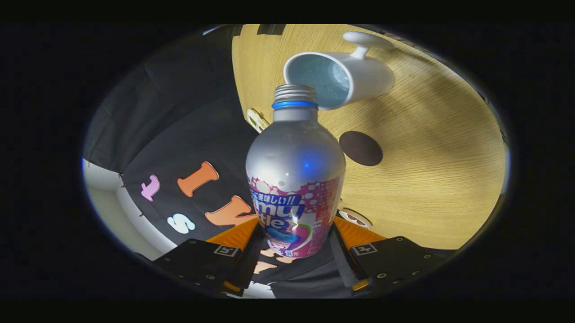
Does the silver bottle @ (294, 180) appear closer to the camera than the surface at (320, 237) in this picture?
Yep.

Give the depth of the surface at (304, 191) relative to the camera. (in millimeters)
Maybe 80 mm.

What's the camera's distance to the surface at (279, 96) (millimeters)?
Its depth is about 83 mm.

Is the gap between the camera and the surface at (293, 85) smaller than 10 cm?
Yep.

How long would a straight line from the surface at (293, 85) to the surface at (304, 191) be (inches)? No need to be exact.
Somewhere around 3 in.

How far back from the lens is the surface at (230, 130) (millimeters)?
It's about 641 mm away.

